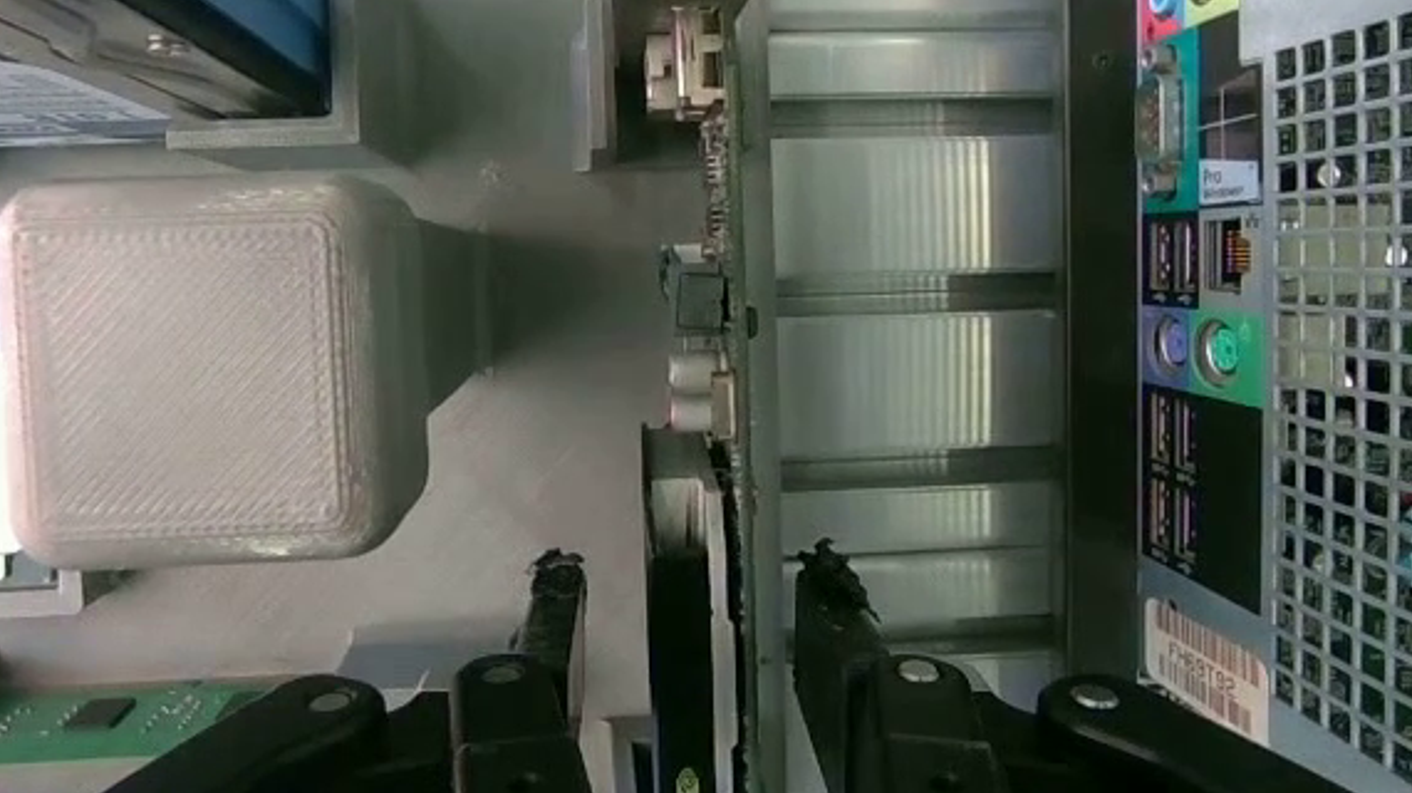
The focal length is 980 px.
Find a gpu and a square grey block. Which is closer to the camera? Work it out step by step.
Gpu: pixel (682, 695), depth: about 13.8 cm
Square grey block: pixel (209, 375), depth: about 6.8 cm
Depths: 6.8 < 13.8
Closer to the camera: square grey block
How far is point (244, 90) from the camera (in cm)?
15.1
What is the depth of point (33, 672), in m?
0.206
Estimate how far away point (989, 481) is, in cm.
22.2
